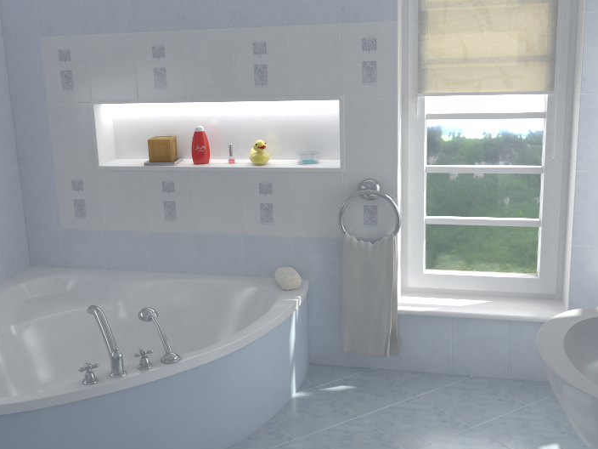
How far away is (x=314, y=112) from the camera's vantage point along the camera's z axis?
3.69 meters

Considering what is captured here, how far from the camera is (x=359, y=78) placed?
134 inches

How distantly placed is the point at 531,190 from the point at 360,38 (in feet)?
3.52

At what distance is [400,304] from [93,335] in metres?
1.51

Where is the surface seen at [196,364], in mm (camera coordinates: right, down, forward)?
(-395, 539, 2903)

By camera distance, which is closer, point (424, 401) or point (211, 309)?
point (424, 401)

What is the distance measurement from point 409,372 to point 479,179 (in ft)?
3.24

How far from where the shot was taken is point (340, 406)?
11.2ft

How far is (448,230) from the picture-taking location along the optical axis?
12.2ft

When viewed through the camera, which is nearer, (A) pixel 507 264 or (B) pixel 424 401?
(B) pixel 424 401

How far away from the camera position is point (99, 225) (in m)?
3.89

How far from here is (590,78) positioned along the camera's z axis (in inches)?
127

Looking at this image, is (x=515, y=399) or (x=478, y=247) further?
(x=478, y=247)

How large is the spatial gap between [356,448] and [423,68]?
5.62 ft

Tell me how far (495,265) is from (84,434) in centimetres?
208

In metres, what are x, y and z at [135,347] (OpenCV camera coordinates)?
(-0.80, 0.60, 3.67)

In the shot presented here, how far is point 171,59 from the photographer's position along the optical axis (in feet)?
11.7

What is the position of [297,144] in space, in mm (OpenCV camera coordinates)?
(-7, -400, 3752)

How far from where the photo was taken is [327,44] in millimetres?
3402

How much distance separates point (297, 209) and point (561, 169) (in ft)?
4.03

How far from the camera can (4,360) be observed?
132 inches

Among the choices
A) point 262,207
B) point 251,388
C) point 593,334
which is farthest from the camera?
point 262,207

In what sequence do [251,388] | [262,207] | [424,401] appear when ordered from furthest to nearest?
[262,207], [424,401], [251,388]
